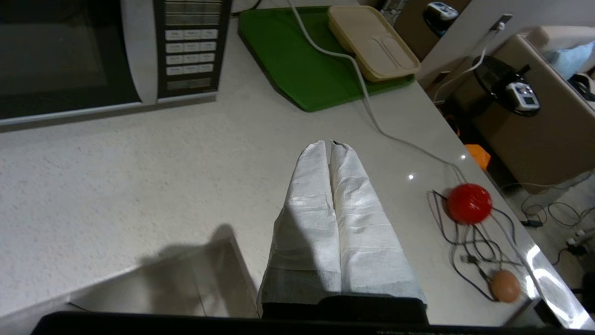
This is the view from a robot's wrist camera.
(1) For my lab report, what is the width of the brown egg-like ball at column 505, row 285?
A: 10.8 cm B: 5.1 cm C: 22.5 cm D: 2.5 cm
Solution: B
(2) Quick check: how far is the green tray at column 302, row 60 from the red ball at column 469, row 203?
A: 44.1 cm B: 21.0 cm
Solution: A
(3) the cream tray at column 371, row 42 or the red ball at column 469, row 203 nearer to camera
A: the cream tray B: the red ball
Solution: B
